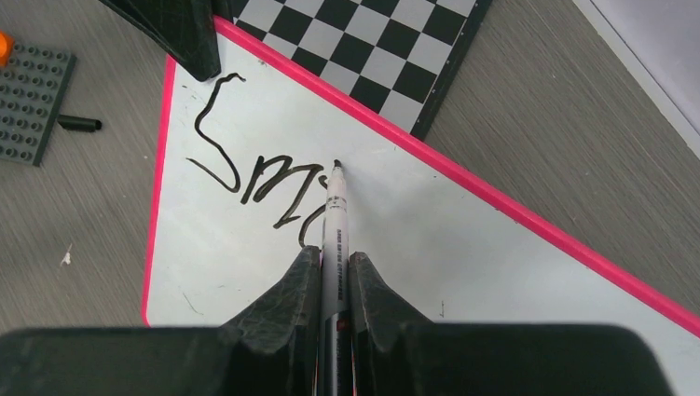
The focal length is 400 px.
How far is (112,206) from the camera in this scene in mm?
407

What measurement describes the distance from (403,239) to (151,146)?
1.097 ft

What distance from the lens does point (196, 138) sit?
0.217 meters

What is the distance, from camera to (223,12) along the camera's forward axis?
18.3cm

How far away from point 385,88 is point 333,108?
25.0cm

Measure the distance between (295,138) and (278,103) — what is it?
0.017 metres

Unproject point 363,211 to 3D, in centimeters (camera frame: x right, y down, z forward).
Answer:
(0.7, 0.7, 19.2)

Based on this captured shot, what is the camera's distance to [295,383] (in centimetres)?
6.7

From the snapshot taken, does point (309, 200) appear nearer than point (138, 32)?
Yes

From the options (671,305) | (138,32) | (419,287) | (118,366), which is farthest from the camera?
(138,32)

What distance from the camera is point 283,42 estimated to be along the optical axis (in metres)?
0.419

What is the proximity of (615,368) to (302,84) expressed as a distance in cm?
16.2

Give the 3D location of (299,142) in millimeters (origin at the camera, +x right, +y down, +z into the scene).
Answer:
(-24, -26, 190)

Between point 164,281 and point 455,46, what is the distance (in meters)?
0.353

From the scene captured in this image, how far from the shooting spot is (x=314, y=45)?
1.373ft

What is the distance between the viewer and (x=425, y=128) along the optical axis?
40.3 cm

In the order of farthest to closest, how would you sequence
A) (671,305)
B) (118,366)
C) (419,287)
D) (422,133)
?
(422,133) → (419,287) → (671,305) → (118,366)

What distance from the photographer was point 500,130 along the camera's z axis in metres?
0.424

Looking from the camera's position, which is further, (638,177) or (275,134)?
(638,177)

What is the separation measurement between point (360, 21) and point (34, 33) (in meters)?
0.362

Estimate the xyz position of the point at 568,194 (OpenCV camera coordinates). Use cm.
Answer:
(22.2, -0.4, 41.2)

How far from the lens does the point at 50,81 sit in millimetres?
422

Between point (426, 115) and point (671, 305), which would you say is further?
point (426, 115)
